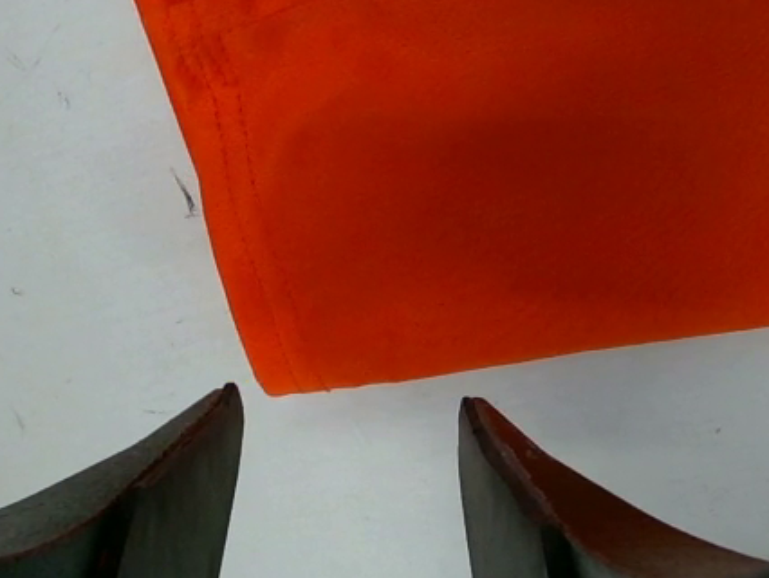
The remaining forward travel before the fingers are even with the orange cloth at (x=500, y=123) is 6.1cm.
To reach the orange cloth at (x=500, y=123), the hand has to go right.
